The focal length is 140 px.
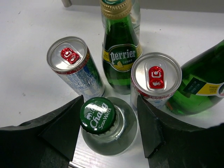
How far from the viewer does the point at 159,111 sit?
0.326 ft

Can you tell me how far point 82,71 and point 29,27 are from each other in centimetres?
33.1

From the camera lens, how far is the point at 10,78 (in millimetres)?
323

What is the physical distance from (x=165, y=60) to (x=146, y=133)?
0.082m

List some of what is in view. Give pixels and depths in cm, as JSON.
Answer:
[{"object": "green Perrier bottle", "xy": [121, 52], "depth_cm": 16.4}, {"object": "green Chang cap", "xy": [102, 117], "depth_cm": 9.5}]

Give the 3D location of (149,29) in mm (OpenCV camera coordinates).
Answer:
(84, -130, 332)

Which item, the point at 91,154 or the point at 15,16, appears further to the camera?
the point at 15,16

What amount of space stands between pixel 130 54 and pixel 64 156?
0.126m

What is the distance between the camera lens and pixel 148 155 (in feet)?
0.313

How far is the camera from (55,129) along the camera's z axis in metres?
0.080

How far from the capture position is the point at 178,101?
18.9cm

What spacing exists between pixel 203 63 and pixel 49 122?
0.491 ft

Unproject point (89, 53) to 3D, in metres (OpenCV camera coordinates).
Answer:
(-0.032, -0.038, 0.175)

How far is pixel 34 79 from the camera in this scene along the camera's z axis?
31.3cm

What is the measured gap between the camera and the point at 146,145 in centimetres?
10.1

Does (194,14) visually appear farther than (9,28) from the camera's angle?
No

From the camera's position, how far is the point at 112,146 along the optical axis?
0.125 metres

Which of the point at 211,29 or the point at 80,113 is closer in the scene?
the point at 80,113
